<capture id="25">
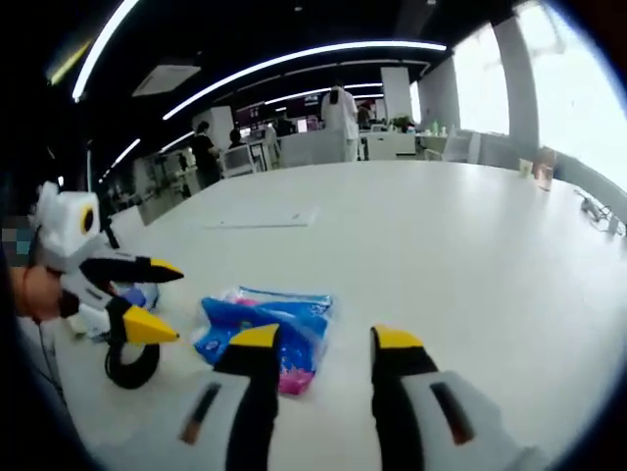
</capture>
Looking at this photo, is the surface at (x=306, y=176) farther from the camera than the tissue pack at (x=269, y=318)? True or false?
True
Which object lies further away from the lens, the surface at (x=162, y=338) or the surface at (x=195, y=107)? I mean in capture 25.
Farther: the surface at (x=195, y=107)
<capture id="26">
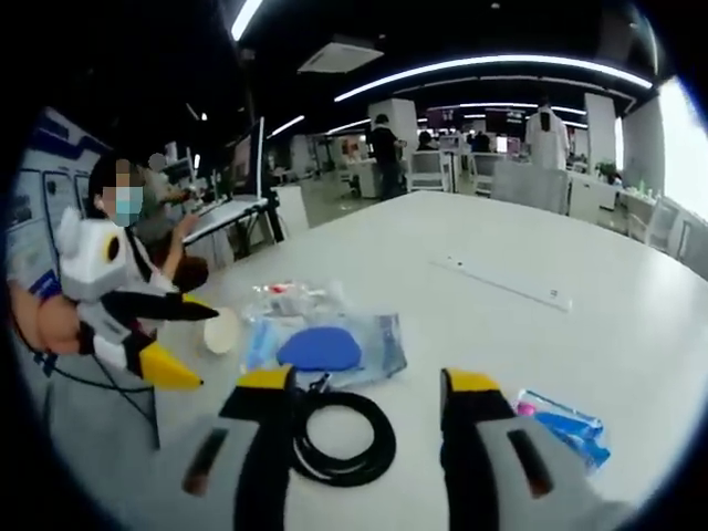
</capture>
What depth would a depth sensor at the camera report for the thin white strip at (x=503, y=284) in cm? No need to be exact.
The thin white strip at (x=503, y=284) sits about 35 centimetres away.
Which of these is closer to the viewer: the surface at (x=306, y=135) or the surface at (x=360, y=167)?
The nearer one is the surface at (x=360, y=167).
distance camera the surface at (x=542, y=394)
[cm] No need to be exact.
It's roughly 17 centimetres from the lens.
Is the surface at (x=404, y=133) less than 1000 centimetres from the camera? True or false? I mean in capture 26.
True
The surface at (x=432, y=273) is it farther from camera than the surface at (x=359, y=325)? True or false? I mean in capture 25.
True
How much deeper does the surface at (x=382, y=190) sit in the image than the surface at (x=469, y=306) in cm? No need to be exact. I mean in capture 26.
About 340 centimetres further away.
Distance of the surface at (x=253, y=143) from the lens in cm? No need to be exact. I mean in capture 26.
55 centimetres from the camera.
